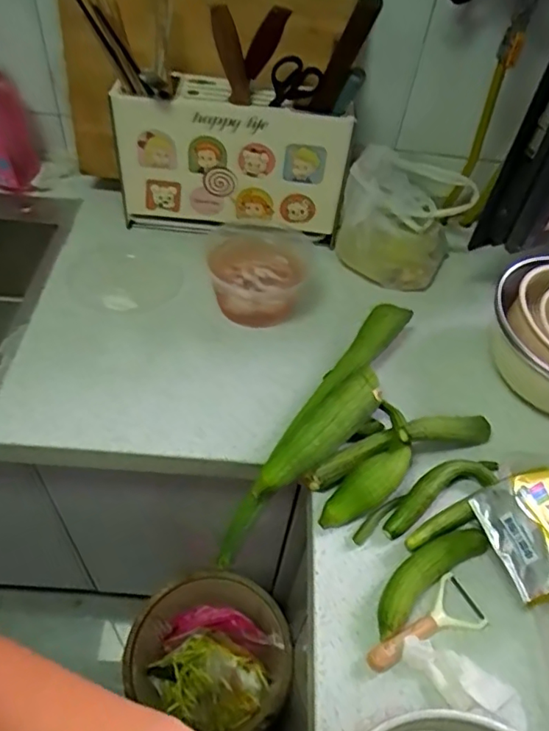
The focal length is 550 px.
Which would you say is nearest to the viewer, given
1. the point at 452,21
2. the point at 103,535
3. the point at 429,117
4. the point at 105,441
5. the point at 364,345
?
the point at 105,441

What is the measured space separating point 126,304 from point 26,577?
669 millimetres

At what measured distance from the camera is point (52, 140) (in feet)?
3.307

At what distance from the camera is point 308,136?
81.1cm

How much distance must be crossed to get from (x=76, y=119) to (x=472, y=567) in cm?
89.0

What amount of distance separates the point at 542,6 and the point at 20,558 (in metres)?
1.278

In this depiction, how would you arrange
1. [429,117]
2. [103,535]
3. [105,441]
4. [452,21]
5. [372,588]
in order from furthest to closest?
[103,535] > [429,117] > [452,21] > [105,441] > [372,588]

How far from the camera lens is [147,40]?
786 mm

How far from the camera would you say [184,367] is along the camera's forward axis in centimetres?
78.5

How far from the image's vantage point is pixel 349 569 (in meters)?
0.617

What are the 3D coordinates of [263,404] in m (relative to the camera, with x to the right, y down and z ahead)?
(-0.015, 0.052, 0.744)

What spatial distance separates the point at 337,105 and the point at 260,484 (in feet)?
1.750

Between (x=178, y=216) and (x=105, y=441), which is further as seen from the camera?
(x=178, y=216)

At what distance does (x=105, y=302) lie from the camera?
872mm

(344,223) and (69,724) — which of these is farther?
(344,223)

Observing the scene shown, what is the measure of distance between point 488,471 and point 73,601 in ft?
3.429

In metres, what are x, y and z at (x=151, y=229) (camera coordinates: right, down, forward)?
(-0.214, -0.235, 0.959)

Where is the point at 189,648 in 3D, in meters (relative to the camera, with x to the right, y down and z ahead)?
(-0.165, 0.548, 1.072)

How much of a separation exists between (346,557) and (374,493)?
77mm

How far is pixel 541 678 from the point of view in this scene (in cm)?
56.1

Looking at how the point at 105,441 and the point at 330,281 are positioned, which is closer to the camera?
the point at 105,441

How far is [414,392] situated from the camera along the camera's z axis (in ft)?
2.620

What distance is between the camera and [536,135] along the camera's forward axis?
2.243 feet
